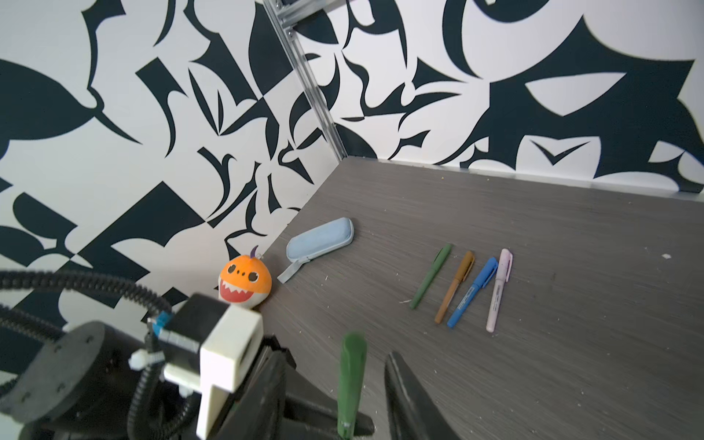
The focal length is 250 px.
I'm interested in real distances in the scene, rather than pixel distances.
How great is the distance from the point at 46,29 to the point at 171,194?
0.306 meters

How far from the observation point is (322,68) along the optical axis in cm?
69.3

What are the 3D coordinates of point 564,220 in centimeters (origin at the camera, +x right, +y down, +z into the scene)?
(39.0, -0.3, 42.5)

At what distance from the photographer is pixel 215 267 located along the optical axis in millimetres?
698

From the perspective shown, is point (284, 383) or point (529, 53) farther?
point (529, 53)

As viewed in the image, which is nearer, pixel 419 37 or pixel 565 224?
pixel 565 224

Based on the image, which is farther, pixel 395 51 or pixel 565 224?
pixel 395 51

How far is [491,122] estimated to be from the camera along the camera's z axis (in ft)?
1.665

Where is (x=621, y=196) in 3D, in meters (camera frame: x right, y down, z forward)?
(0.472, -0.040, 0.411)

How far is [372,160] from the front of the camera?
0.783 metres

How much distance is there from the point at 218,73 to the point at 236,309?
623 millimetres

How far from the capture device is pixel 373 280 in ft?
1.685

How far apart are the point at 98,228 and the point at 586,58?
903 millimetres

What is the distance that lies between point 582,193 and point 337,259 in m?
0.483

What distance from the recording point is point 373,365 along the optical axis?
41.2 centimetres

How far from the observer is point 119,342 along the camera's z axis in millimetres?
173

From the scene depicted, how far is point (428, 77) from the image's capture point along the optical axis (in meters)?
0.530
